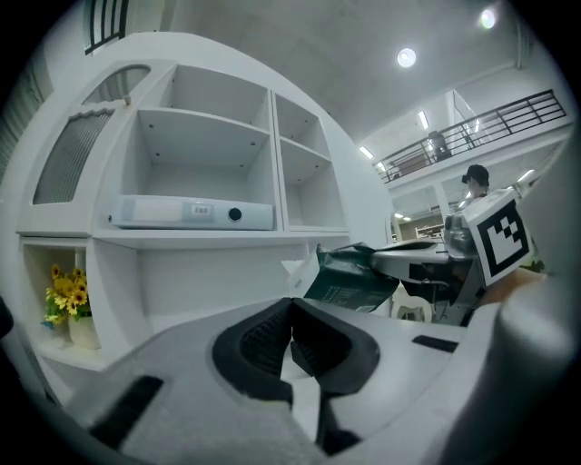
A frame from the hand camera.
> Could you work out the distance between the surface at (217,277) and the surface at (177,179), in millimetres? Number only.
388
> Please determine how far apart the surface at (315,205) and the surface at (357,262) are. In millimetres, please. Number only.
491
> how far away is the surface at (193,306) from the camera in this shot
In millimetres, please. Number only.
368
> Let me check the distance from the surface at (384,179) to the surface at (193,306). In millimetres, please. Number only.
4955
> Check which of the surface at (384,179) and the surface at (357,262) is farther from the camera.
surface at (384,179)
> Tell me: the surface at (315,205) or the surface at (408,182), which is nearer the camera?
surface at (315,205)
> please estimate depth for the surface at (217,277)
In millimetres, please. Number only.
435
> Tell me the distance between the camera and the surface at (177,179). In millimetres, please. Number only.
399
